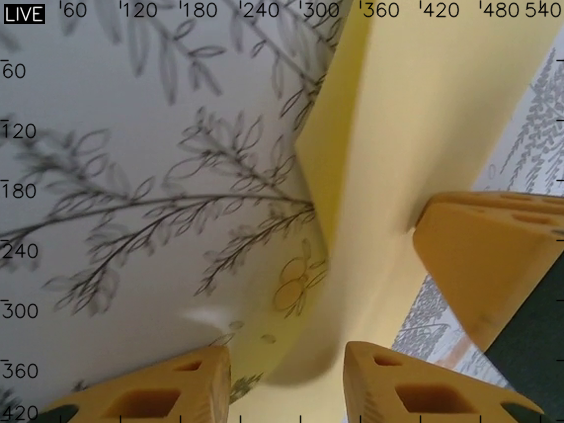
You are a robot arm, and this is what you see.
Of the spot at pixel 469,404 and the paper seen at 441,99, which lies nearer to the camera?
The spot at pixel 469,404
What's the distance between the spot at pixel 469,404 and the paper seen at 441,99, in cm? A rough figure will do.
8cm
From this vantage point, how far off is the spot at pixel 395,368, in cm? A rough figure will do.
7cm
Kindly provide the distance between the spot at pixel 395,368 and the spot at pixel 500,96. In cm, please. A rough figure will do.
10cm
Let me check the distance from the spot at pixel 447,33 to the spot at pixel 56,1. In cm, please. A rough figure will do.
9cm
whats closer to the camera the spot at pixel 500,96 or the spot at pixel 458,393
The spot at pixel 458,393
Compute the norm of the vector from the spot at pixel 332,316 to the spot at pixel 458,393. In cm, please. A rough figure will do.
5cm
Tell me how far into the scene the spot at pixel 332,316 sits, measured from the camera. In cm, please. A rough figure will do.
12cm
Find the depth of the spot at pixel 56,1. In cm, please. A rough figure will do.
5cm
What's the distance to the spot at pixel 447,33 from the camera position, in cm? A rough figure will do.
10cm
